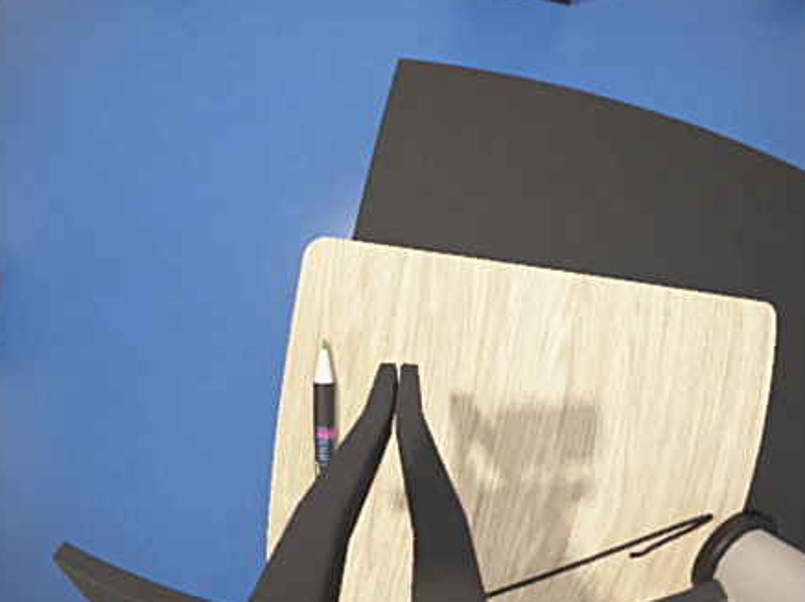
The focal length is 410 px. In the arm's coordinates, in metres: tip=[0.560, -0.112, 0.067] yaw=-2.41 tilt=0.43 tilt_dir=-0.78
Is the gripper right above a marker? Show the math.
Marker: at (323, 411)
Going straight down, the gripper lands at: (416, 354)
Gap right in the picture ≈ -0.060 m
Gap up in the picture ≈ -0.038 m
Picture right, in the arm's axes = (cos(yaw), sin(yaw)) = (cos(-2.41), sin(-2.41)) = (-0.744, -0.668)
Picture up, in the arm's axes = (-sin(yaw), cos(yaw)) = (0.668, -0.744)
Move = gap right × picture right + gap up × picture up = -0.060 × (-0.744, -0.668) + (-0.038) × (0.668, -0.744) = (0.019, 0.068) m
New position = tip + move = (0.560, -0.112) + (0.019, 0.068) = (0.579, -0.044) m
Distance to move = √(0.019² + 0.068²) = 0.071 m
Lined up (within 0.02 m)? 0.071 ≥ 0.02, so no
